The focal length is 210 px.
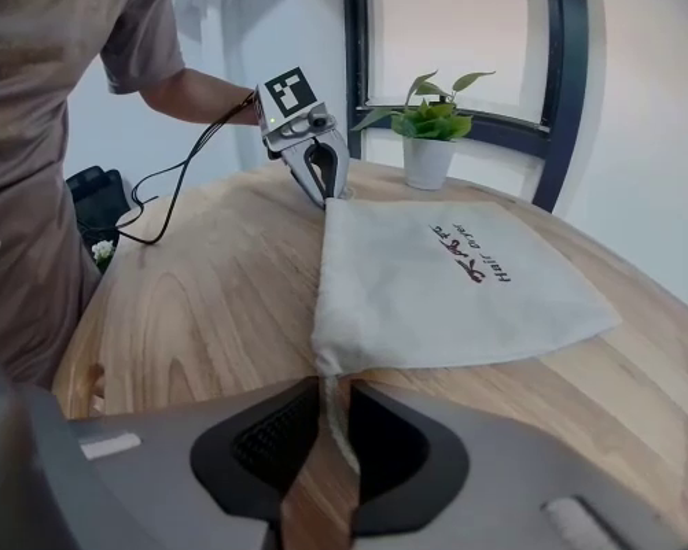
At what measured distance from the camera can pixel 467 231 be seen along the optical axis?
233mm

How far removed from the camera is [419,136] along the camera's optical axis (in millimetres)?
322

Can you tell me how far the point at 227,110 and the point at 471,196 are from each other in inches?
18.21

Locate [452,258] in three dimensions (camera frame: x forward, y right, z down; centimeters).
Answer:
(19.0, 10.6, -1.6)

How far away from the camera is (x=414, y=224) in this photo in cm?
23.1

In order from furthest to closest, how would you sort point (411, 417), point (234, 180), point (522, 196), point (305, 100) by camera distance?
point (522, 196)
point (234, 180)
point (305, 100)
point (411, 417)

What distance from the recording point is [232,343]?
0.429ft

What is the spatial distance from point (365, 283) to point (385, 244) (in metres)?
0.06

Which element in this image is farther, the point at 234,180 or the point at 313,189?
the point at 234,180

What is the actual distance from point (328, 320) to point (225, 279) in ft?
0.39

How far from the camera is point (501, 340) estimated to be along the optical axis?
0.12 m

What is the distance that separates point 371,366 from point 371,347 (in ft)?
0.04

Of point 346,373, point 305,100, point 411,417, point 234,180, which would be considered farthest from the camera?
point 234,180

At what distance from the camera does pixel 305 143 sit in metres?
0.27

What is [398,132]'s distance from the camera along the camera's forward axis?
0.35 m

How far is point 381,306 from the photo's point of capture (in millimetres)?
143

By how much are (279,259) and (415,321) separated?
0.14 metres

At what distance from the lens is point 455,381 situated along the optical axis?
107 millimetres

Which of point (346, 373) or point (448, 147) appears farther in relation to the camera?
point (448, 147)

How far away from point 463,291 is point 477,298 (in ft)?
0.04

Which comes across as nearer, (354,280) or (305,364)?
(305,364)

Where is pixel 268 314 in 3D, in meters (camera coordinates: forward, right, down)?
(0.152, -0.058, 0.030)

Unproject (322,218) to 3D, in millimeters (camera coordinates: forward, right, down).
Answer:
(282, -30, -78)
